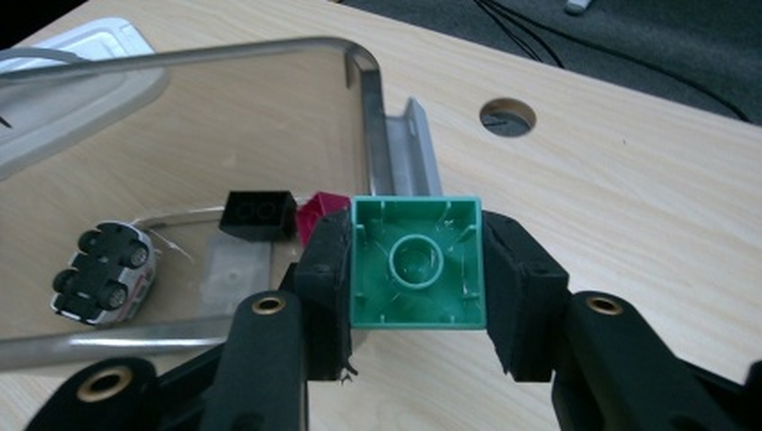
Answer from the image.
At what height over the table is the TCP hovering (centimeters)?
15.8
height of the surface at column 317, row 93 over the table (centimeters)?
9.9
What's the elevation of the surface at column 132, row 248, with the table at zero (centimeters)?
4.4
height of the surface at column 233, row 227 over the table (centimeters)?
2.6
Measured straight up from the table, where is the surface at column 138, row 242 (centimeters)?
4.3
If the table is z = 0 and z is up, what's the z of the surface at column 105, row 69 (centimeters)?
12.7
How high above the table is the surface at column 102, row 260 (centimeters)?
4.0
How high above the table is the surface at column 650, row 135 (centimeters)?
0.0
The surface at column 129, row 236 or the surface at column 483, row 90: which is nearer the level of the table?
surface at column 483, row 90
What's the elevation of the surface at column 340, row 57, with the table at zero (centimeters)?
12.4
